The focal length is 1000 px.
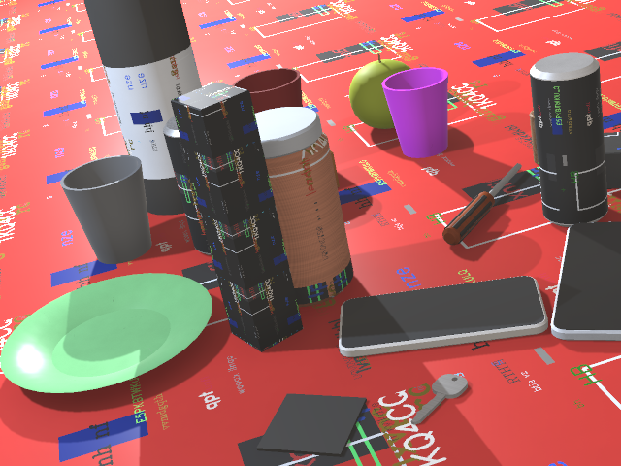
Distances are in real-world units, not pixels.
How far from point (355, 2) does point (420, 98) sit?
27.39 inches

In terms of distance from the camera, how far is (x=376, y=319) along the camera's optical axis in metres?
0.74

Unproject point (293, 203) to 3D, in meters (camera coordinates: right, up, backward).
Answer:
(-0.013, 0.022, -0.747)

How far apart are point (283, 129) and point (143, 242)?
246 millimetres

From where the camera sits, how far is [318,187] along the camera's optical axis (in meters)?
0.75

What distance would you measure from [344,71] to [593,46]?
0.31 metres

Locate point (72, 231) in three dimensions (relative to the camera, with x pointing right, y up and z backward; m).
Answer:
(-0.240, 0.001, -1.013)

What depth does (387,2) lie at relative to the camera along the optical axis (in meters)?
1.59

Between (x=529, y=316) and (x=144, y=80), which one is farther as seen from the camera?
(x=144, y=80)

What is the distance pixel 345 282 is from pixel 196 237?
6.70 inches

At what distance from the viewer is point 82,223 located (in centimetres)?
91.2

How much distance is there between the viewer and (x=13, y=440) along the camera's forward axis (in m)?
0.70

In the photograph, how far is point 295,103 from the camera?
103.9 cm

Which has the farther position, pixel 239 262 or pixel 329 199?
pixel 329 199

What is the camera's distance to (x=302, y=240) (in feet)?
2.50

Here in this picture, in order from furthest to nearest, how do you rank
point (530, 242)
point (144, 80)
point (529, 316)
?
point (144, 80) > point (530, 242) > point (529, 316)

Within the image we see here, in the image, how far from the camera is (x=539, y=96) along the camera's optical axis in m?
0.79
